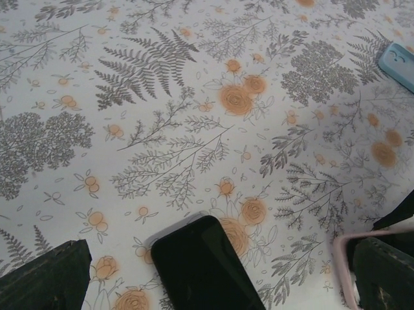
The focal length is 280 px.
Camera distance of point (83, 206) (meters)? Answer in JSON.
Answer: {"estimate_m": 0.260}
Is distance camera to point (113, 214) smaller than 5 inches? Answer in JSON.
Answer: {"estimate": false}
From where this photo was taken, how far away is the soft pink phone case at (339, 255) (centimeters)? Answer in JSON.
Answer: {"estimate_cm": 29.1}
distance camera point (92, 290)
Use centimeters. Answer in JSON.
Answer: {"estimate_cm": 23.4}
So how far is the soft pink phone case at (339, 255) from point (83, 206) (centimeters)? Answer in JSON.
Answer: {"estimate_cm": 26.3}
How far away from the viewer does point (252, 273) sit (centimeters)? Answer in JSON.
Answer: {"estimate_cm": 27.1}
